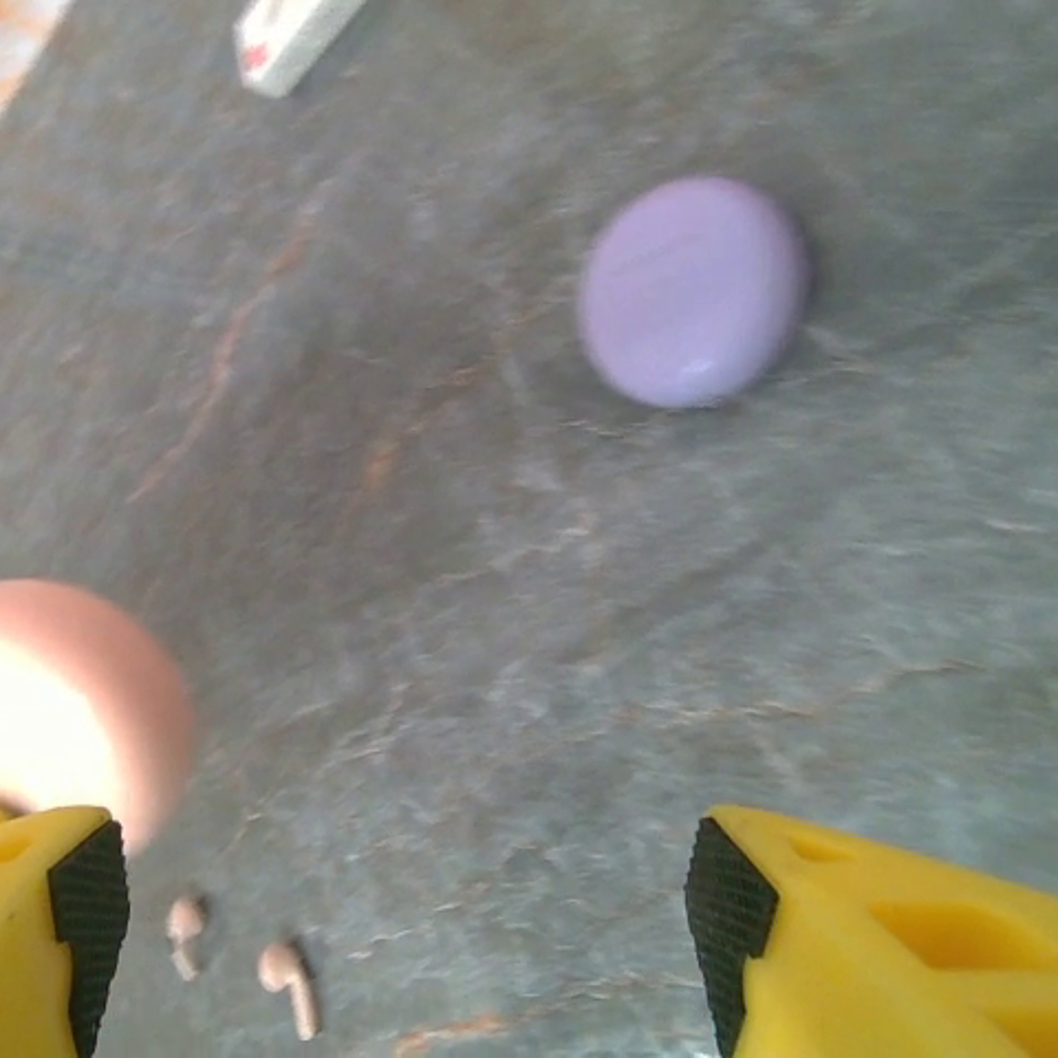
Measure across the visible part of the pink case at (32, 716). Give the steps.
Real size ~ 3.3 cm
Endpoints: (11, 807), (63, 586)
Size in pixels = sqrt((63 - 11)**2 + (807 - 586)**2) = 227 px
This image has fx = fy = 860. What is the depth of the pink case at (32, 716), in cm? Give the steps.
Depth = focal length * real size / size in pixels = 860 * 3.3 / 227 = 12.5 cm
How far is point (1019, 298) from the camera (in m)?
0.153
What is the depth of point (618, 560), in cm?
21.3
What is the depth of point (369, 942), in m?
0.278
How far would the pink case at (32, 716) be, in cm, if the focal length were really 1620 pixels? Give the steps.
Depth = focal length * real size / size in pixels = 1620 * 3.3 / 227 = 23.6 cm
